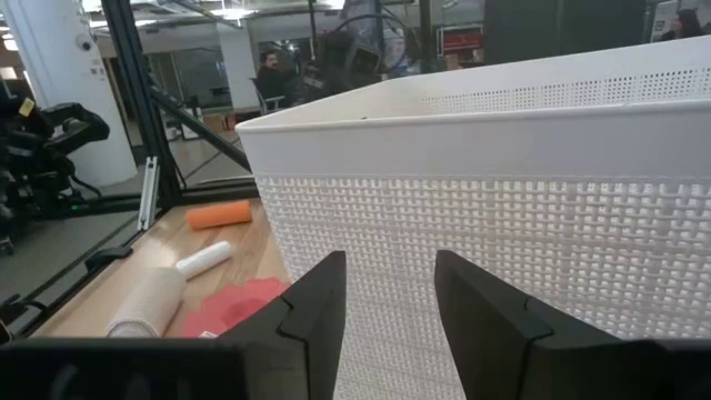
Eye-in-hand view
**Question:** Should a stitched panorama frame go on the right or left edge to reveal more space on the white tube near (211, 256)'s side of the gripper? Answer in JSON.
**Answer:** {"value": "left"}

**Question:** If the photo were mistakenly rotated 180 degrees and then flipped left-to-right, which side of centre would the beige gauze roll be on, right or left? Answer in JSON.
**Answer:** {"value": "left"}

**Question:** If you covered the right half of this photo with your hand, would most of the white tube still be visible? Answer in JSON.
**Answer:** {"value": "yes"}

